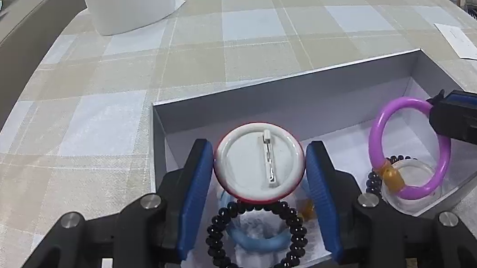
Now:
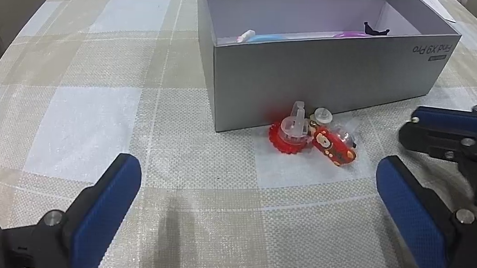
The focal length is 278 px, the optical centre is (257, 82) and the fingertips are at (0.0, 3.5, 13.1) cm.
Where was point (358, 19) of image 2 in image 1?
[379, 104]
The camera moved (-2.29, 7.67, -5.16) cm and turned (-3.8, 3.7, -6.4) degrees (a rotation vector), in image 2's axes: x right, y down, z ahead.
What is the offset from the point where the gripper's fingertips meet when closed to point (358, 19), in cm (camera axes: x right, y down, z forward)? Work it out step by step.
In image 1: (379, 104)
Lens distortion: too large to triangulate
Estimated depth ≈ 25.3 cm
Right of the camera ≈ 9.9 cm
Down from the camera ≈ -6.1 cm
From the fingertips = (right, down, depth) − fingertips = (9.9, -6.1, 25.3) − (0.0, 3.5, 13.1) = (9.9, -9.6, 12.2) cm
Between the fingers? no
